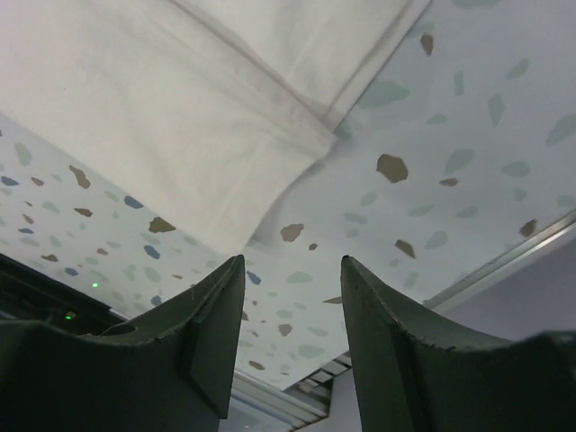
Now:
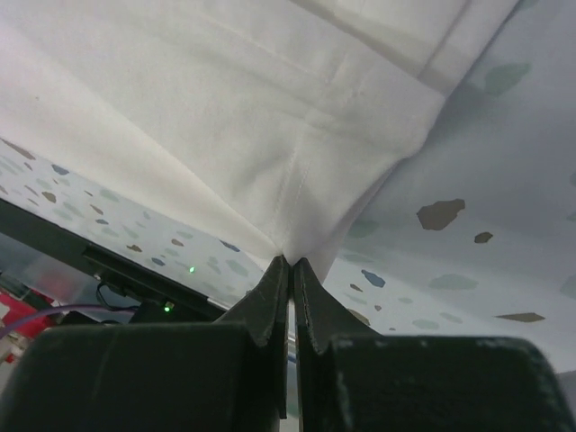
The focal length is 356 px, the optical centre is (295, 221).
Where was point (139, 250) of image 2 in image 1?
[55, 260]
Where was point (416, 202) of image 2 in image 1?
[280, 224]
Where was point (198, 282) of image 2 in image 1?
[106, 291]
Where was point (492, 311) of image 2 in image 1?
[321, 297]
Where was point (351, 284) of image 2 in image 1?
hidden
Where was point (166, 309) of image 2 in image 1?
[68, 317]
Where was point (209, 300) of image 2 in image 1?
[111, 310]
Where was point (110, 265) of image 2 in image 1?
[15, 276]
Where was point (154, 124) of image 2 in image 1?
[126, 161]
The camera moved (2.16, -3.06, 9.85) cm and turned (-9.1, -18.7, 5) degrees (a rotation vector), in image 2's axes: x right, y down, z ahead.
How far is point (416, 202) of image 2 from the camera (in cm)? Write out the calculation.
Same point in image 1: (280, 224)
Lens distortion: small
With the camera's turn undone = (280, 224) rotated by (9.1, 18.7, -5) degrees = (397, 162)
Disparity in y = 162 - 202 = -40 px
Pixels from centre = 162 - 221 = -59 px
Depth = (focal length * move down - pixels from centre * move ahead) / disparity = (356 * (-3.06) - (-59) * 9.85) / (-40) = (-1089.36 - (-581.15)) / (-40) = -508.21 / (-40) = 12.7 cm
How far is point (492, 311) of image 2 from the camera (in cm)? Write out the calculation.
Same point in image 1: (321, 297)
Lens distortion: small
With the camera's turn undone = (321, 297) rotated by (9.1, 18.7, -5) degrees = (448, 235)
Disparity in y = 235 - 311 = -76 px
Pixels from centre = 235 - 221 = 14 px
Depth = (focal length * move down - pixels from centre * move ahead) / disparity = (356 * (-3.06) - 14 * 9.85) / (-76) = (-1089.36 - 137.9) / (-76) = -1227.26 / (-76) = 16.1 cm
